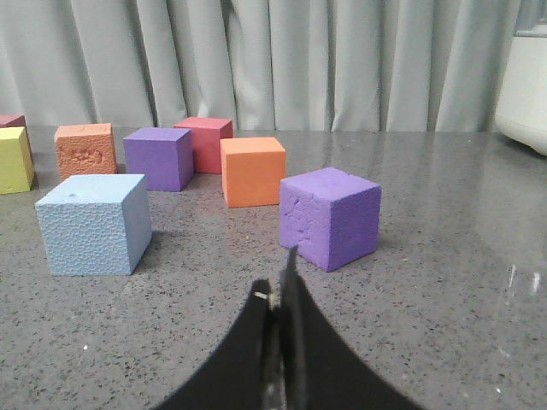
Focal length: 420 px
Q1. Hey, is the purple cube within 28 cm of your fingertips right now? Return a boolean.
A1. True

